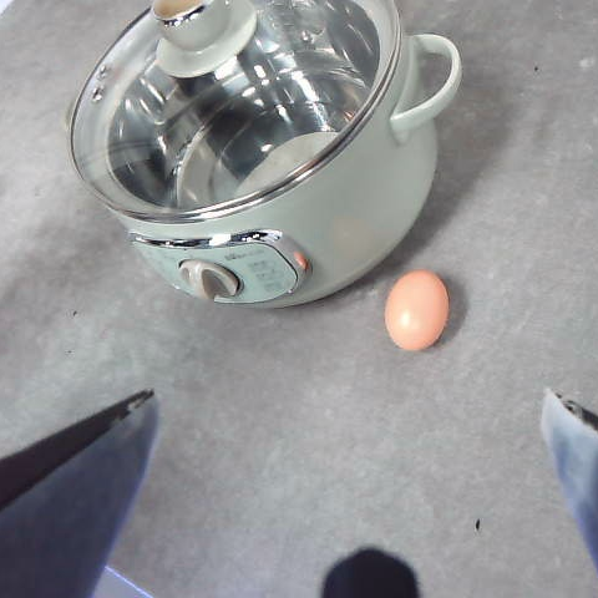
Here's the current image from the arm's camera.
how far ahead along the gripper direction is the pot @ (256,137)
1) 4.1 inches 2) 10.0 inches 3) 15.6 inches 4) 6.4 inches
3)
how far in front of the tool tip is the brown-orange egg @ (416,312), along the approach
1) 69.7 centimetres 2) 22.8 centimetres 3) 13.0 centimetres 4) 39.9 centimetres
2)
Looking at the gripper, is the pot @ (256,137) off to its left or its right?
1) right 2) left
2)
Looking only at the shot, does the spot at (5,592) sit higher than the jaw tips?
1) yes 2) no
2)
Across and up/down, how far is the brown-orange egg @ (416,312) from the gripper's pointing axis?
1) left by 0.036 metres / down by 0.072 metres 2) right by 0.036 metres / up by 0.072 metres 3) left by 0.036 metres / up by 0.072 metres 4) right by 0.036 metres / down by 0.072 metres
4)
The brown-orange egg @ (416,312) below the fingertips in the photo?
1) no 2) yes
1)
